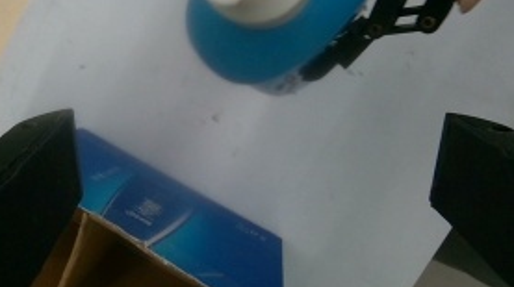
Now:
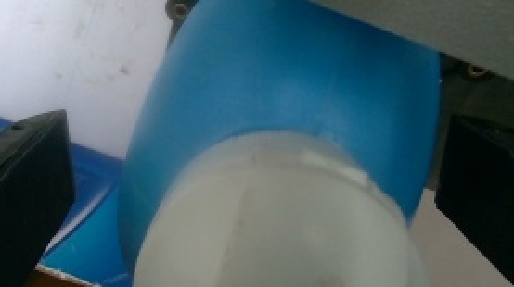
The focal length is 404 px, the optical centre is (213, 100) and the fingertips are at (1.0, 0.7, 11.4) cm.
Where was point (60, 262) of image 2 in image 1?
[164, 251]
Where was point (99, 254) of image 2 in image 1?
[191, 254]
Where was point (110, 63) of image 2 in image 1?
[204, 110]
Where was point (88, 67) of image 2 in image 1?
[186, 110]
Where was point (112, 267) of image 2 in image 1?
[204, 264]
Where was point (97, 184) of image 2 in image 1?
[184, 206]
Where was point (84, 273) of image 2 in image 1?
[182, 263]
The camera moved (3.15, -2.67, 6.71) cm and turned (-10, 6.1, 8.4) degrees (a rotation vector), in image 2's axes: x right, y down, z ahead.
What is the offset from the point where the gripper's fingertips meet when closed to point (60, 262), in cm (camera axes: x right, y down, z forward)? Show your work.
Same point in image 1: (164, 251)
Lens distortion: small
Without the rotation = (164, 251) rotated by (10, -6.1, -8.4) degrees = (140, 185)
Shift in x = 140 - 60 = 80 px
Pixels from centre = 140 - 213 = -73 px
Depth = (focal length * move right - pixels from centre * move ahead) / shift = (404 * 3.15 - (-73) * 6.71) / 80 = (1272.6 - (-489.83)) / 80 = 1762.43 / 80 = 22.0 cm
Right of the camera = (x - centre x) * depth / focal length = (60 - 213) * 22.0 / 404 = -8.3 cm
Down from the camera = (y - centre y) * depth / focal length = (262 - 100) * 22.0 / 404 = 8.8 cm
From the fingertips = (right, down, depth) - fingertips = (-8.3, 8.8, 22.0) - (1.0, 0.7, 11.4) = (-9.3, 8.1, 10.6) cm
Between the fingers? no
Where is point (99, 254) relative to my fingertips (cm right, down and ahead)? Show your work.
Same point in image 1: (191, 254)
Lens distortion: small
Without the rotation = (191, 254) rotated by (10, -6.1, -8.4) degrees = (167, 183)
Shift in y = 183 - 254 = -71 px
Pixels from centre = 183 - 100 = 83 px
Depth = (focal length * move down - pixels from centre * move ahead) / shift = (404 * (-2.67) - 83 * 6.71) / (-71) = (-1078.68 - 556.93) / (-71) = -1635.61 / (-71) = 23.0 cm
Right of the camera = (x - centre x) * depth / focal length = (99 - 213) * 23.0 / 404 = -6.5 cm
Down from the camera = (y - centre y) * depth / focal length = (254 - 100) * 23.0 / 404 = 8.8 cm
From the fingertips = (right, down, depth) - fingertips = (-6.5, 8.8, 23.0) - (1.0, 0.7, 11.4) = (-7.5, 8.1, 11.6) cm
Between the fingers? no
